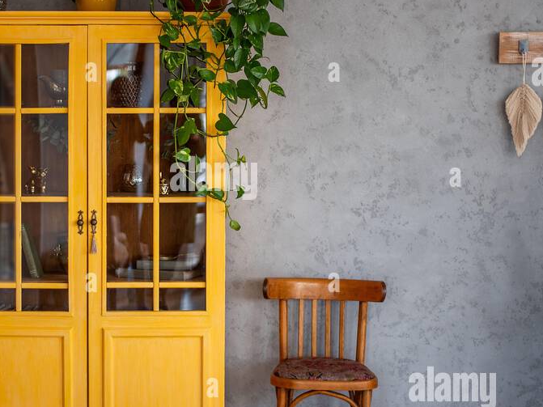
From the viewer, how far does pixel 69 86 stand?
11.3ft

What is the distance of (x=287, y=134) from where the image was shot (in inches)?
152

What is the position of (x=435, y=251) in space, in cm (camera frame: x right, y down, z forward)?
(69, 20, 394)

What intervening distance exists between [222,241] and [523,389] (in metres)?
1.48

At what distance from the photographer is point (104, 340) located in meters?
3.47

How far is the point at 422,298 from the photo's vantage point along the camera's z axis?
12.9ft

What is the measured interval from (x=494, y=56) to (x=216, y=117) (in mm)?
1242

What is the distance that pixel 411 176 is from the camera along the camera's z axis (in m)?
3.92

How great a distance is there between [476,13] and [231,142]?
1.14 m

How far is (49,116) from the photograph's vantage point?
136 inches

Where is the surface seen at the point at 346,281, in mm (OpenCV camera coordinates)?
(305, 317, 3792)

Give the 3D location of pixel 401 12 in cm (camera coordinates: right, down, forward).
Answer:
(54, -79, 388)

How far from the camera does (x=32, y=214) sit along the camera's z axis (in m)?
3.45

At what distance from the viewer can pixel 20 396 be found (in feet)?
11.4

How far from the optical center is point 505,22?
3.91 metres

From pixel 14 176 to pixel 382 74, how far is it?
1.56m

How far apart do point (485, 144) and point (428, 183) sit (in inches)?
11.4

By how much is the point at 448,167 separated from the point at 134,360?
1528 mm
